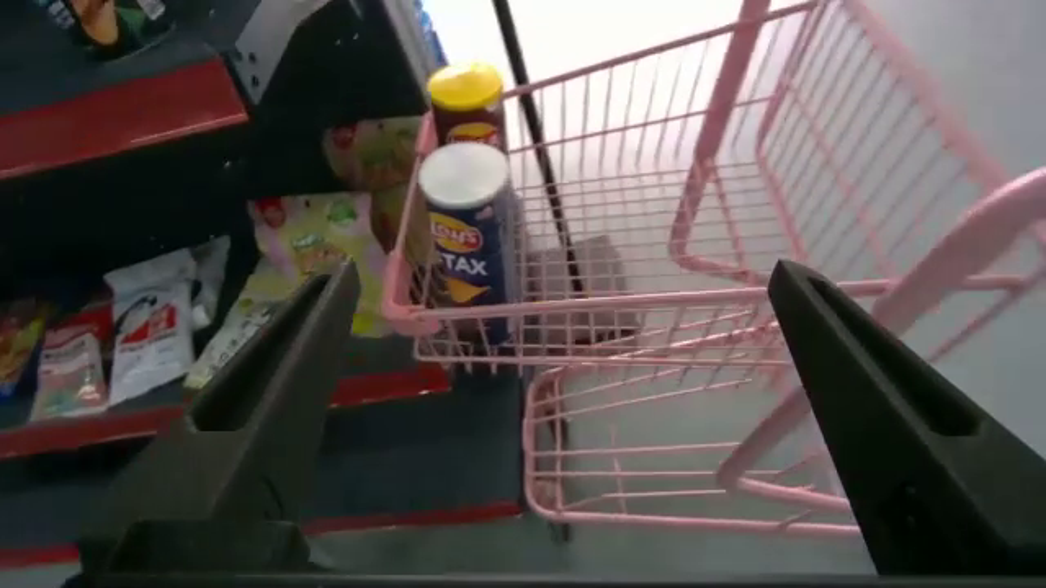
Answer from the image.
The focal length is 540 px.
[request] What depth would a depth sensor at the camera report for the navy chip can @ (463, 177) (cm)?
[reply] about 39.9 centimetres
[request] How wide is the lid @ (466, 82) from the gripper's point of view (cm)?
[reply] about 6.4 centimetres
[request] Let me check the distance from the navy chip can @ (463, 177) to the lid @ (466, 82). (in cm)
[reply] about 12.8 centimetres
